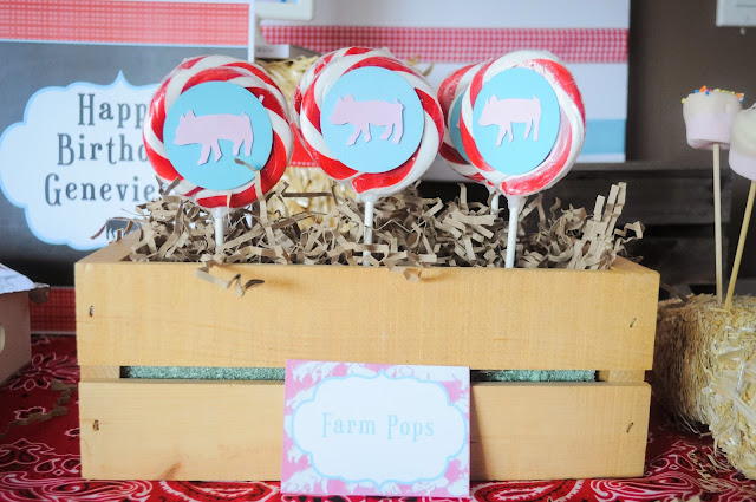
**I'm wondering whether the blue circle tag @ (217, 135) is less wide than 110 millimeters. Write 1 for yes and 0 for no.**
1

**What's the lollipop stick @ (717, 220)'s width (millimeters)?**
4 millimeters

**the wooden plank @ (369, 314), width
(Unit: millimeters)**
49 millimeters

**Width across the red and white swirl lollipop @ (526, 126), please. (Unit: millimeters)**
65 millimeters

**Distance, the lollipop stick @ (717, 220) to the marshmallow pop stick @ (714, 138) (millimeters)?**
50 millimeters

